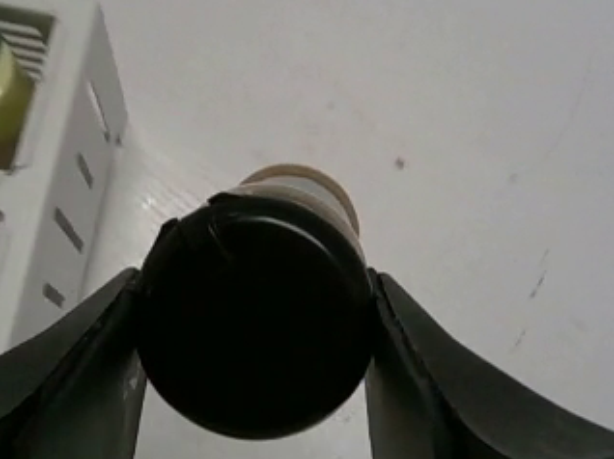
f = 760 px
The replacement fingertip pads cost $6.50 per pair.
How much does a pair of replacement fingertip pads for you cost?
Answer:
$6.50
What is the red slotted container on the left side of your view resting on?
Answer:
The container is white, not red; it's on a white surface
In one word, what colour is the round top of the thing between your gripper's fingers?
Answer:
Black
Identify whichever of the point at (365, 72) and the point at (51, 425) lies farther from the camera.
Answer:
The point at (365, 72).
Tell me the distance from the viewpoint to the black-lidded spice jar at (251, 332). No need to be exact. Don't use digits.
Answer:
Thirteen centimetres.
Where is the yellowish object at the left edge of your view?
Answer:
In the white slotted basket
